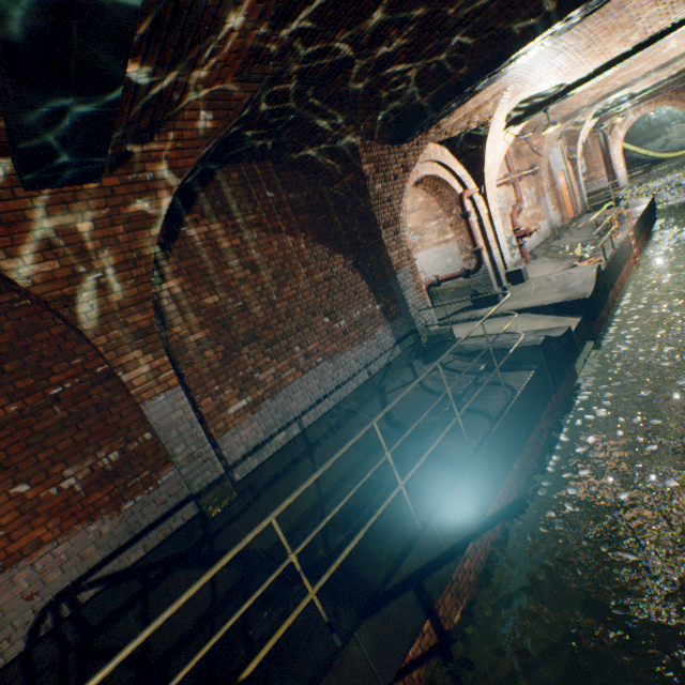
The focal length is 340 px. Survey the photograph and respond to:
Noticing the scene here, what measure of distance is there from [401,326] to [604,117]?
66.2 ft

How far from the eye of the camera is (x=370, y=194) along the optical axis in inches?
241

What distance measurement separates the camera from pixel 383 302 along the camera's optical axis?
22.7ft

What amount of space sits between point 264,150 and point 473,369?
5.05m

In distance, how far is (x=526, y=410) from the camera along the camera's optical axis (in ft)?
17.4

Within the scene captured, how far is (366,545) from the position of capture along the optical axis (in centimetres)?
364

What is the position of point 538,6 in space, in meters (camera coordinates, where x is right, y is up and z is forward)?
(2.15, 3.67, 3.75)

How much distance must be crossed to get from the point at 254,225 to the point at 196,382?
98.4 inches

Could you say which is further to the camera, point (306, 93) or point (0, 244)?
point (306, 93)

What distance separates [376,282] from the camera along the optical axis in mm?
6828

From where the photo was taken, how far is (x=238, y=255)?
16.4ft

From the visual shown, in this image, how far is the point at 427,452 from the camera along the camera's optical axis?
3.78 m

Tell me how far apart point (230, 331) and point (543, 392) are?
16.9 ft

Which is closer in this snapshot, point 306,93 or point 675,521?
point 306,93

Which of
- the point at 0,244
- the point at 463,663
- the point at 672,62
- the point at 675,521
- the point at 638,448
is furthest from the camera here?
the point at 672,62

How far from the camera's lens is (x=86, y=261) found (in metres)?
3.34

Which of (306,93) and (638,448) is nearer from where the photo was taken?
(306,93)

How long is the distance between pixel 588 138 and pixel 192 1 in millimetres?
29132

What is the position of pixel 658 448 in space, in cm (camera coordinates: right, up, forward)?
(817, -275, 884)

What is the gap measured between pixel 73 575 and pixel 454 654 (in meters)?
4.07

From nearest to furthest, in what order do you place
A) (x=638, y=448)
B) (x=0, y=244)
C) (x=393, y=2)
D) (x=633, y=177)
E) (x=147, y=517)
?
(x=0, y=244), (x=393, y=2), (x=147, y=517), (x=638, y=448), (x=633, y=177)

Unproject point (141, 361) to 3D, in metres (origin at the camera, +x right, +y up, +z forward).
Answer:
(-2.26, -0.21, 3.86)

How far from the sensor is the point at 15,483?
3.29 m
